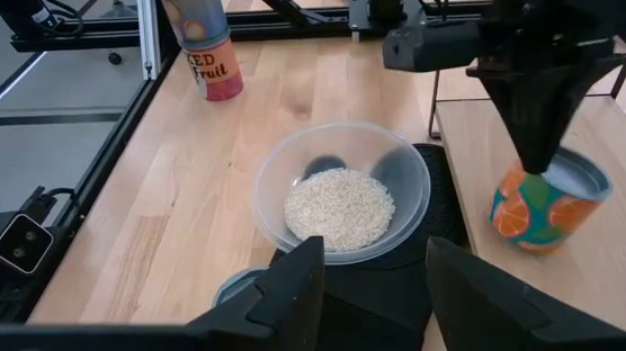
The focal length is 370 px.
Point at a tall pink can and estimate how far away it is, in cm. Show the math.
Position in the image: (206, 45)
Endpoints: (184, 50), (228, 33)
Size in the image = √((228 − 184)² + (50 − 33)²) = 47 px
True size ≈ 6.0 cm
Distance = focal length × true size / size in the image = 370 × 6.0 / 47 = 47.2 cm
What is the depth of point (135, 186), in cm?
41.6
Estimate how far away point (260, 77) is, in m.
0.55
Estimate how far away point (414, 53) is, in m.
0.18
